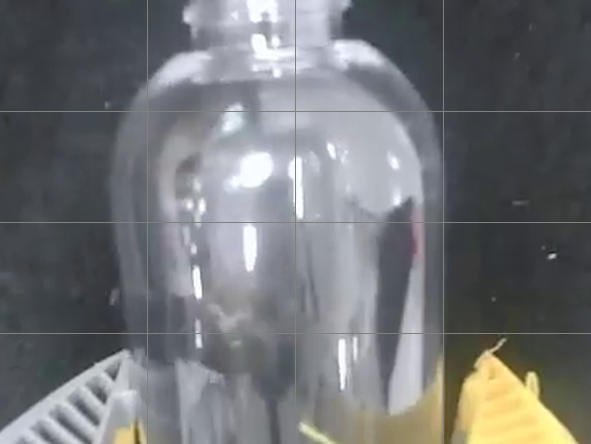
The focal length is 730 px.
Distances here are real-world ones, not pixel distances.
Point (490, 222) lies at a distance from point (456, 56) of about 3.1 cm.
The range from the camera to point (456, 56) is 13.5 cm.
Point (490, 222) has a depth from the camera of 14.1 cm.
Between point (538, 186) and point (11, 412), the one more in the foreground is point (11, 412).
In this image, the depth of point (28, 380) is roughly 12.0 cm.
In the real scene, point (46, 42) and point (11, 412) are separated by 6.1 cm, point to point.
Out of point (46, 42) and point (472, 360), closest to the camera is point (46, 42).
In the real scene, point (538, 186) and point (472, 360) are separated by 3.5 cm, point to point.
